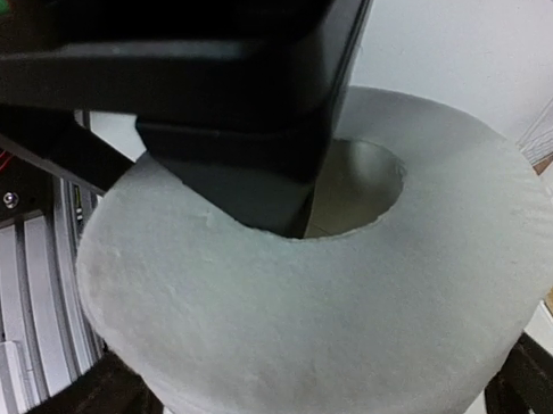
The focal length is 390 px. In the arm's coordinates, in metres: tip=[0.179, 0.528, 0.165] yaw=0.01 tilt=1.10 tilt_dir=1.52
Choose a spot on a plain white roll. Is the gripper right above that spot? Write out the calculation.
Plain white roll: pixel (384, 320)
Going straight down, the gripper lands at: (322, 349)
Gap right in the image ≈ 0.004 m
Gap up in the image ≈ -0.001 m
Image right, in the arm's axes = (cos(yaw), sin(yaw)) = (cos(0.01), sin(0.01)) = (1.000, 0.010)
Image up, in the arm's axes = (-sin(yaw), cos(yaw)) = (-0.010, 1.000)
Move = gap right * image right + gap up * image up = 0.004 * (1.000, 0.010) + (-0.001) * (-0.010, 1.000) = (0.004, -0.001) m
Goal = tip + move = (0.179, 0.528) + (0.004, -0.001) = (0.183, 0.527) m
Distance to move = sqrt(0.004^2 + (-0.001)^2) = 0.004 m
Lined up (within 0.02 m)? 0.004 < 0.02, so yes
